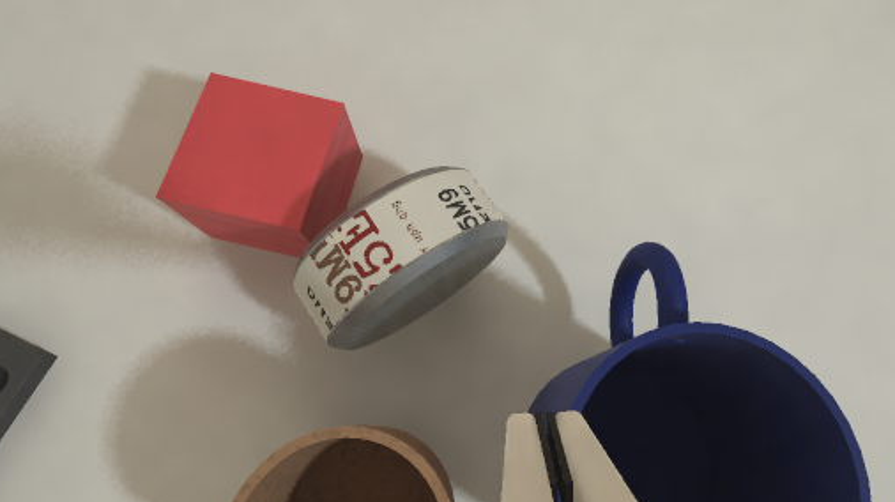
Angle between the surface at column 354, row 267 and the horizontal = 26 deg
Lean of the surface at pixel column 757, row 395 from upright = 0 deg
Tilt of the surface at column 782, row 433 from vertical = 0 deg
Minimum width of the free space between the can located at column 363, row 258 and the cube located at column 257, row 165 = 11 mm
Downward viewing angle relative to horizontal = 75 deg
